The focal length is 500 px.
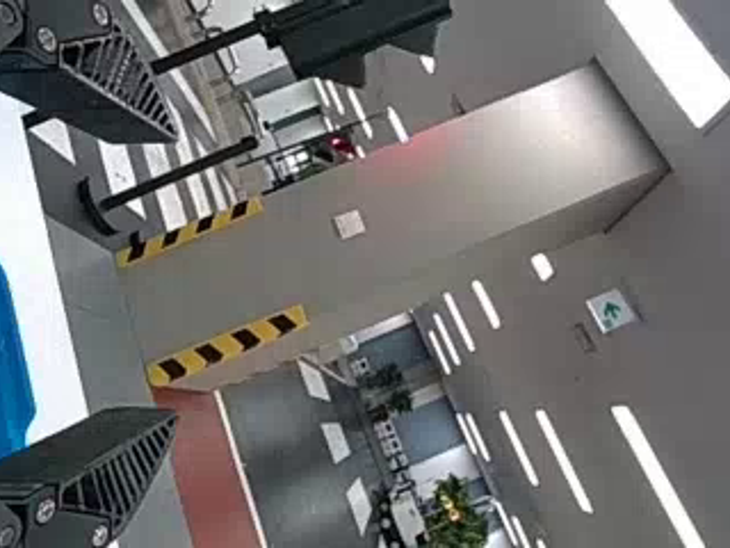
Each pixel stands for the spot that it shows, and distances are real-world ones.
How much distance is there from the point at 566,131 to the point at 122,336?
235.9cm

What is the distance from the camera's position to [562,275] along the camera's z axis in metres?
4.006

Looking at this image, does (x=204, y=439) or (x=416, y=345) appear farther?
(x=416, y=345)

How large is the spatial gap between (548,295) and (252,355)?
9.604 feet

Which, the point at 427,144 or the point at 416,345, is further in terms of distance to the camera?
the point at 416,345

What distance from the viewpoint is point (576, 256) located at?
144.96 inches

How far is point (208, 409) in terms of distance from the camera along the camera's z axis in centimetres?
295.0

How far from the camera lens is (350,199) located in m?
2.483

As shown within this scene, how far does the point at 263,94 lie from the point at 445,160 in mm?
8770

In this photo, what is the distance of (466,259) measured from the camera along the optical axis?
8.209ft

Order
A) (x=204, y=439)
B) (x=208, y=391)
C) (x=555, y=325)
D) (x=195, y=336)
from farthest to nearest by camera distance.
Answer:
(x=555, y=325)
(x=208, y=391)
(x=204, y=439)
(x=195, y=336)

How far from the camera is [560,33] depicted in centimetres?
277.9

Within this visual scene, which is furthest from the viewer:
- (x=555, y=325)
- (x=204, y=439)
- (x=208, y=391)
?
(x=555, y=325)

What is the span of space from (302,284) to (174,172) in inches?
35.93

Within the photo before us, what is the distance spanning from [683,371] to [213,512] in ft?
9.110

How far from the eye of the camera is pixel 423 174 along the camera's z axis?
2.489 metres

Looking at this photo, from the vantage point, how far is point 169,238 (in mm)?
2511

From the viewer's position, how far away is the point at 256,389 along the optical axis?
419.9 cm

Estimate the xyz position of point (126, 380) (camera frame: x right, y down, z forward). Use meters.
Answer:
(-1.035, 0.461, 2.123)

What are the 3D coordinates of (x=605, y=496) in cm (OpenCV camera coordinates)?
(252.0, 233.7, 521.2)

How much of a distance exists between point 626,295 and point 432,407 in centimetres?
742.7

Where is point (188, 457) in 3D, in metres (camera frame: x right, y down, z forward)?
(-0.874, 0.908, 2.425)

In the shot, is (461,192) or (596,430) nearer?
(461,192)
